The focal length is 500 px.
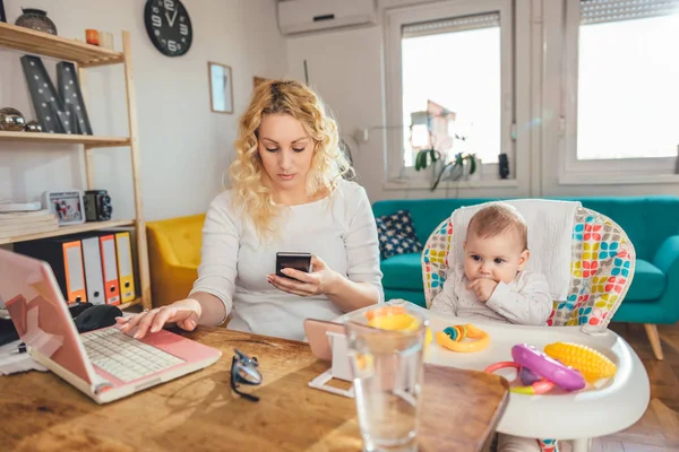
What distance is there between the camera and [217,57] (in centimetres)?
340

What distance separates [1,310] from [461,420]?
1089 mm

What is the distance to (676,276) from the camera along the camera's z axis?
253 cm

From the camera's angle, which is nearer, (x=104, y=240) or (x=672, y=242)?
(x=104, y=240)

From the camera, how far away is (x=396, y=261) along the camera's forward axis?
3094 mm

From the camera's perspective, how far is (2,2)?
2.00 meters

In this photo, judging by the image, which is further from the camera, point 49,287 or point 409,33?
point 409,33

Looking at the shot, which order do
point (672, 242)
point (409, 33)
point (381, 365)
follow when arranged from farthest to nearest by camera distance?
1. point (409, 33)
2. point (672, 242)
3. point (381, 365)

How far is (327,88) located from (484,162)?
4.58 ft

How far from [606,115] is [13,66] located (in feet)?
11.5

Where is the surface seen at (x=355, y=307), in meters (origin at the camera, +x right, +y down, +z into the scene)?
(0.04, 0.22, 1.35)

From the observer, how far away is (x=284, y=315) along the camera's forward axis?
139 cm

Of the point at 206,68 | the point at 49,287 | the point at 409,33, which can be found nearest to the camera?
the point at 49,287

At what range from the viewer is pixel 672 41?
130 inches

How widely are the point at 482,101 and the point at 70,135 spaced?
2.80m

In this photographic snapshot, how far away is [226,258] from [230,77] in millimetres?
2443

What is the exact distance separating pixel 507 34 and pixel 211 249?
3.07 meters

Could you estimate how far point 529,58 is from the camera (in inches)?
139

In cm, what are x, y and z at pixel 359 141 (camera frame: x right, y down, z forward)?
(16, -68, 405)

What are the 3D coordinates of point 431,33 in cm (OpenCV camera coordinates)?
(71, -148, 386)

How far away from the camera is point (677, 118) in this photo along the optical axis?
3342 mm

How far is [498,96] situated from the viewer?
371 centimetres

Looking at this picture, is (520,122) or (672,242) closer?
(672,242)
